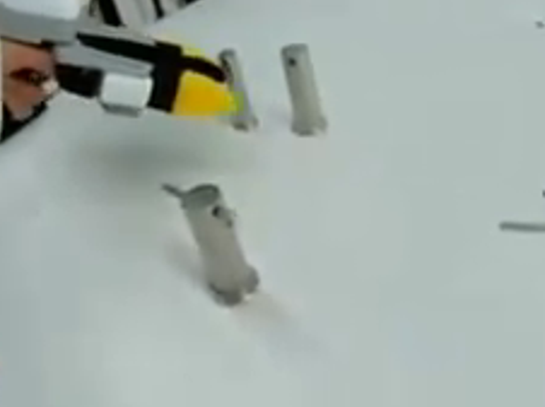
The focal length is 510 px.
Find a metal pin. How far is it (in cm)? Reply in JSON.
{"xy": [295, 56], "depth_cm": 33.9}
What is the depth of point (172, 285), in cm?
27.4
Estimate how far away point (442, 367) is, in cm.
19.6
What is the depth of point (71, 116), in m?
0.496
